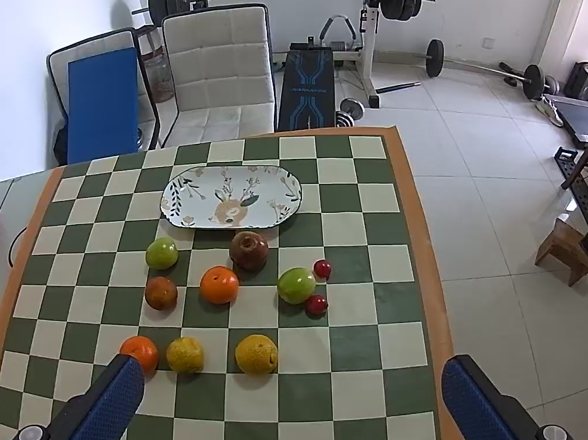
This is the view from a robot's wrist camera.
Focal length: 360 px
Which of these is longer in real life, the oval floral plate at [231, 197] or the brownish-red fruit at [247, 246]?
oval floral plate
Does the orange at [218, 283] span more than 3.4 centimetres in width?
yes
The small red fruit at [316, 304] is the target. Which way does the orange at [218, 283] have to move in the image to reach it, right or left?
right
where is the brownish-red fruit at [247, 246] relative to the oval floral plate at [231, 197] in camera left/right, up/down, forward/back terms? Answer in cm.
4.7 right, 10.1 down, 11.4 back
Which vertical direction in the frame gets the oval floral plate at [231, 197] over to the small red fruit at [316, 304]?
down
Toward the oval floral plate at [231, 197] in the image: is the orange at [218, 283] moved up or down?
up
